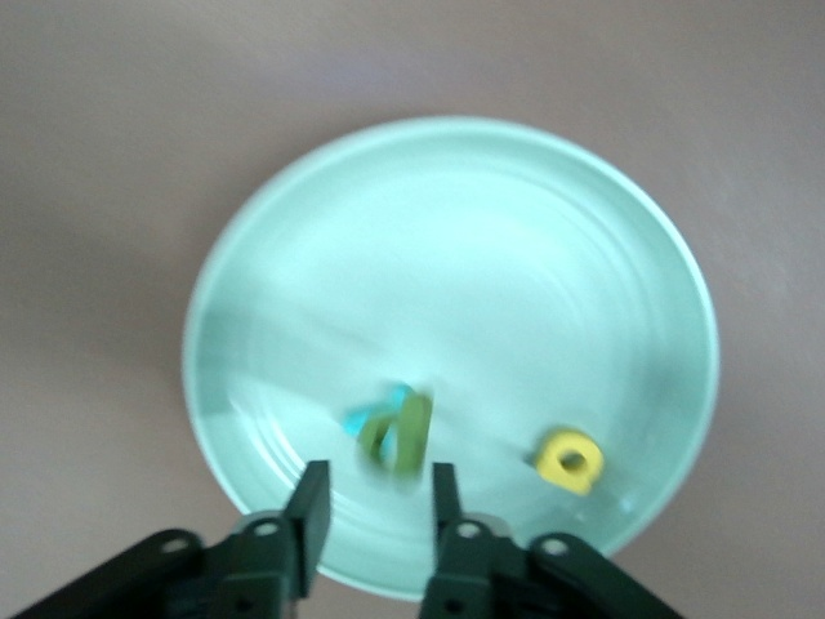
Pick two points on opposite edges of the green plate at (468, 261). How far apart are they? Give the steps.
Actual span ≈ 19.3 cm
Edge pixels: (190, 411), (706, 289)
Span in the image = √((706 − 190)² + (411 − 289)²) = 530 px
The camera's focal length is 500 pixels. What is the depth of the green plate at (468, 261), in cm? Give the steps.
Depth = focal length × actual span ÷ span in the image = 500 × 19.3 ÷ 530 = 18.2 cm
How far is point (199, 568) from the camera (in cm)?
10.9
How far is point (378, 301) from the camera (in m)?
0.197
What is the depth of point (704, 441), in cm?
22.1
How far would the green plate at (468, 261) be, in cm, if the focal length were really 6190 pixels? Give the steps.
Depth = focal length × actual span ÷ span in the image = 6190 × 19.3 ÷ 530 = 225.4 cm
